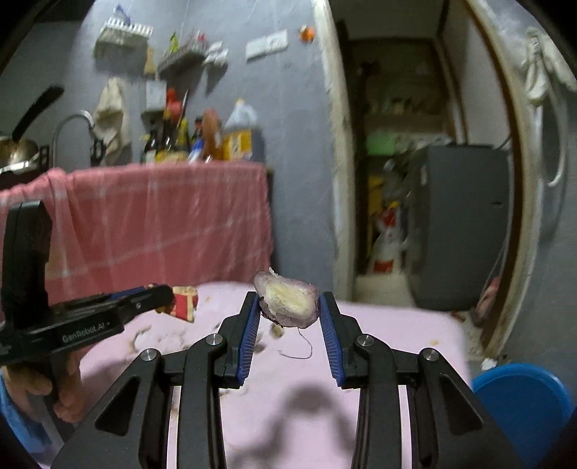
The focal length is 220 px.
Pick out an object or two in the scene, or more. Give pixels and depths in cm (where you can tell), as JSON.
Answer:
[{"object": "onion scrap", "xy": [286, 303], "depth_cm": 11.1}, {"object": "blue bin", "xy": [522, 397]}, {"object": "pink table", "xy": [396, 342], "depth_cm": 21.7}]

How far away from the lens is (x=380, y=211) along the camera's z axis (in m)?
1.483

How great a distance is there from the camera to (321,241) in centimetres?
72.2

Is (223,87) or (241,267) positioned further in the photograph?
(223,87)

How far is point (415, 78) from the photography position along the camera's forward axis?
1.291 m

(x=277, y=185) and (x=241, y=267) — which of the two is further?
(x=277, y=185)

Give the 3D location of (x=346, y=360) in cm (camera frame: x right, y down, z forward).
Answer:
(2.1, 4.2, 6.7)

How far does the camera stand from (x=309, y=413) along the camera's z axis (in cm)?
14.4

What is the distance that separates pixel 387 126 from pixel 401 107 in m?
0.235

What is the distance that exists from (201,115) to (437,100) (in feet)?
6.051

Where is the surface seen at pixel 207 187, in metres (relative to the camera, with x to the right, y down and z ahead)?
(-0.169, -0.113, 0.449)

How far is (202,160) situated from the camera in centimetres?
65.4

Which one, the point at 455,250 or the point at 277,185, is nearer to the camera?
the point at 277,185

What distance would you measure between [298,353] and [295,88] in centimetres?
73.9

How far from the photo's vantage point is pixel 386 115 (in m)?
1.532

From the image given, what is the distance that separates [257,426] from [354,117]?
5.193 ft

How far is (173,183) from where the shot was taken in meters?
0.366

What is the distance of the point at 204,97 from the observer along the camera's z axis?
0.755 m
